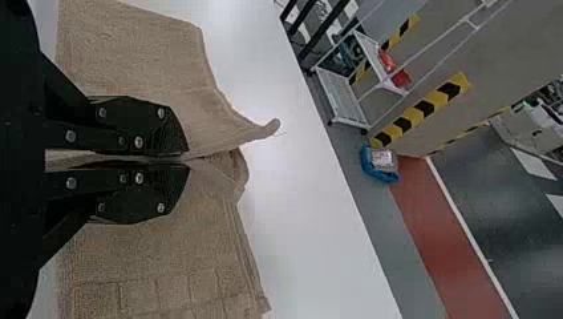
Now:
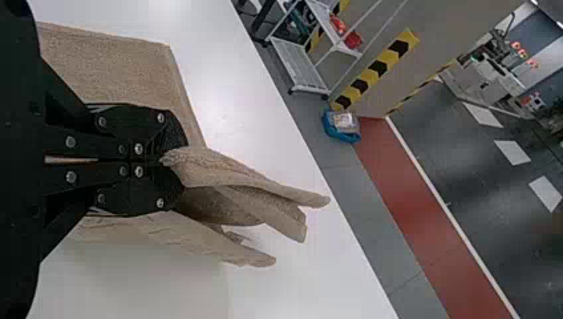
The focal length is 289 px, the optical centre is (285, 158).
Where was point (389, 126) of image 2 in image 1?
[430, 169]
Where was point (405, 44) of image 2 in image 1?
[456, 87]
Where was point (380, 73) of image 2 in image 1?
[426, 114]
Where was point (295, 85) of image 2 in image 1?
[335, 117]
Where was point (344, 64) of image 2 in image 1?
[388, 101]
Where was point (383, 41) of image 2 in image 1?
[432, 82]
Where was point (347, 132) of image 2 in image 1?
[384, 171]
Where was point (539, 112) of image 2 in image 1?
out of view
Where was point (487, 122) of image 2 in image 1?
[538, 173]
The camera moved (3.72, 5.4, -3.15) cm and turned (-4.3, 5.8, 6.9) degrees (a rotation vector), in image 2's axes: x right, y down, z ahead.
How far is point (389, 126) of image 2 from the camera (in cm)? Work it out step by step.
In image 1: (430, 169)
Lens distortion: small
Without the rotation = (430, 169) rotated by (4.3, -5.8, -6.9) degrees = (394, 132)
Disparity in y = 132 − 126 = 6 px, too small to triangulate
Depth ≈ 292.1 cm
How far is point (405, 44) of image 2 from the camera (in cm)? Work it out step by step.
In image 1: (456, 87)
Lens distortion: small
Without the rotation = (456, 87) rotated by (4.3, -5.8, -6.9) degrees = (412, 50)
Disparity in x = 412 − 405 = 7 px, too small to triangulate
Depth ≈ 195.1 cm
